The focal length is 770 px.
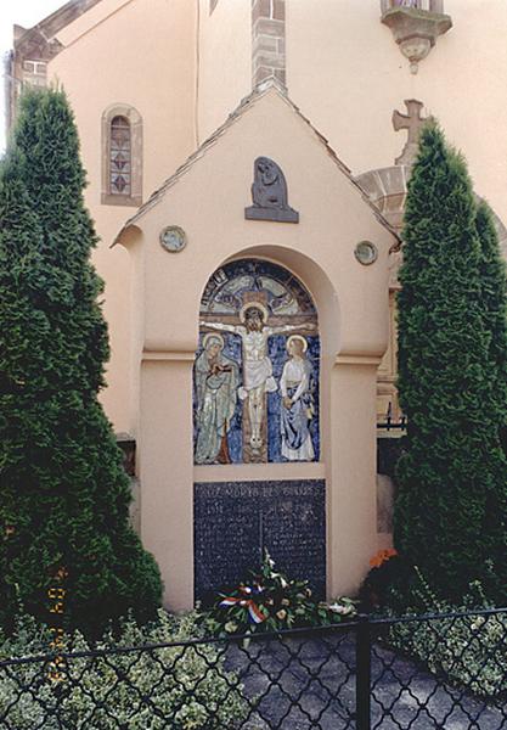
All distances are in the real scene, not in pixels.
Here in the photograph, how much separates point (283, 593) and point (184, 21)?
8845 mm

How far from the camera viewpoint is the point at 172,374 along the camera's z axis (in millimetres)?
6074

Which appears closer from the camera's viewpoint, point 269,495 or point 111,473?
point 111,473

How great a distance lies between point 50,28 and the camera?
411 inches

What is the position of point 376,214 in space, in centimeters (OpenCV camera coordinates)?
(104, -127, 652)

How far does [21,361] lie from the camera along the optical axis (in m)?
4.96

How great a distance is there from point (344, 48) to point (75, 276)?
5187 mm

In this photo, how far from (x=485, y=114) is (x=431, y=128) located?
11.5 feet

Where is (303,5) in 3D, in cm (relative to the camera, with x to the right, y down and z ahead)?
(56, -401, 862)

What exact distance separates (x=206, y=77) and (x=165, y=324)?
6.12m

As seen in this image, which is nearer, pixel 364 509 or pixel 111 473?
pixel 111 473

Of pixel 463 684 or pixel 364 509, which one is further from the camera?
pixel 364 509

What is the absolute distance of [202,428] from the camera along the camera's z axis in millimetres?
6316

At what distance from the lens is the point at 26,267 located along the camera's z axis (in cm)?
501

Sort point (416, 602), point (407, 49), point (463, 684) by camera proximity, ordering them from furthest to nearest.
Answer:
1. point (407, 49)
2. point (416, 602)
3. point (463, 684)

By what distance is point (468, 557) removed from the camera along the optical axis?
5605mm

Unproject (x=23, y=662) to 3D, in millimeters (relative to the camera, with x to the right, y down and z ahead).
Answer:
(-880, 1139, 2957)

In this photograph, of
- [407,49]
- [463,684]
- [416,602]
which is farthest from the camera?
[407,49]

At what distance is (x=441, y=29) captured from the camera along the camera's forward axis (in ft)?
29.5

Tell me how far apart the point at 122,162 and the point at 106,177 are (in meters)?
0.37

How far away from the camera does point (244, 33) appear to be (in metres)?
8.88

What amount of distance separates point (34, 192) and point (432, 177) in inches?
119

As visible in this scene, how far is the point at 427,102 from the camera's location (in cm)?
905
